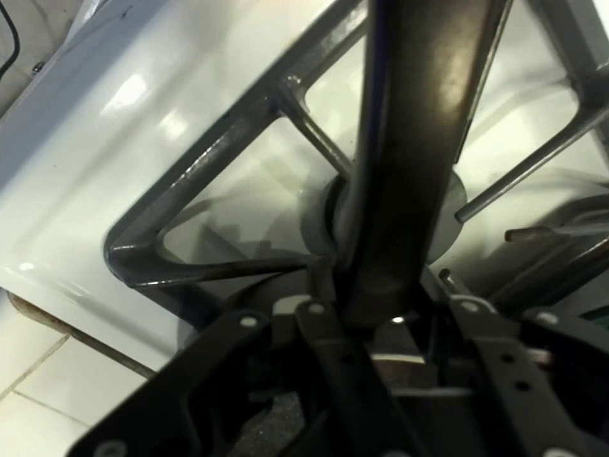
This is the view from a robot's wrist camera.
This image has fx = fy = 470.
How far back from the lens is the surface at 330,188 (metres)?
The depth is 0.28 metres.
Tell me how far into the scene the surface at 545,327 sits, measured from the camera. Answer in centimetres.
The camera is 12 centimetres from the surface at 545,327.
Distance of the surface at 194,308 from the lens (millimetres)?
Roughly 268 millimetres from the viewpoint.
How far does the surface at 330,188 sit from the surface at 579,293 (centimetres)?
Close to 19 centimetres.
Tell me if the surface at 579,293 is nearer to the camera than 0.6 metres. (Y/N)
Y.
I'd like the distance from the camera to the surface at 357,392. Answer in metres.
It's roughly 0.09 metres from the lens.
